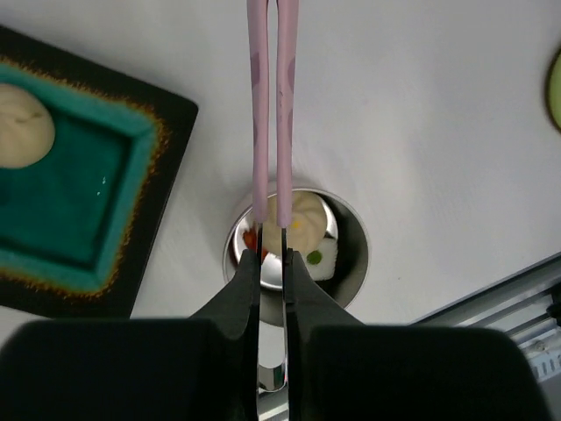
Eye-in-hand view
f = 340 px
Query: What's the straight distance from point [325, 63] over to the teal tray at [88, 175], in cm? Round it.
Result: ~22 cm.
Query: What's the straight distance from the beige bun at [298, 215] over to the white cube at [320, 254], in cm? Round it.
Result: ~6 cm.
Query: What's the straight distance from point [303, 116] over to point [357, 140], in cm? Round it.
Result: ~5 cm.
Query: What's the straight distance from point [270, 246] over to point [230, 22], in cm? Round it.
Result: ~19 cm.
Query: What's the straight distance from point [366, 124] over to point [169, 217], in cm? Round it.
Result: ~20 cm.
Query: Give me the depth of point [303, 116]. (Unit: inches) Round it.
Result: ~12 in.
